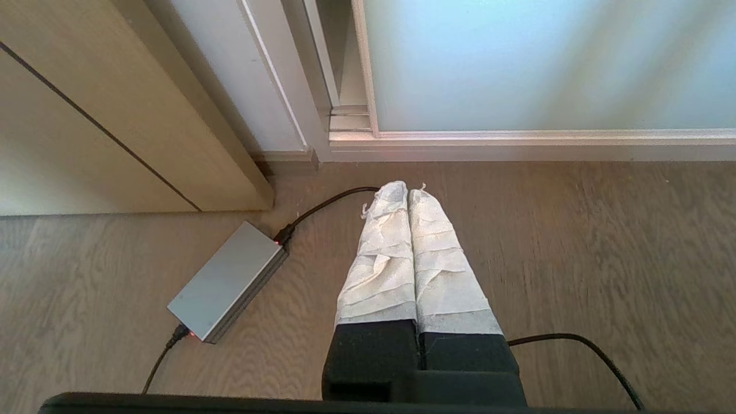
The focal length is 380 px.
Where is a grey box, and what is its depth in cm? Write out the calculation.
Position in the image: (208, 305)
Edge pixels: (188, 327), (268, 237)
Size in the image = √((268 - 188)² + (327 - 237)²) = 120 px
Physical size ≈ 20.4 cm
Depth = focal length × physical size / size in the image = 380 × 20.4 / 120 = 64.6 cm
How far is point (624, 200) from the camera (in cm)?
74.8
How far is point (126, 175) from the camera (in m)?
0.641
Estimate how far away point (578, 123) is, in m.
0.714
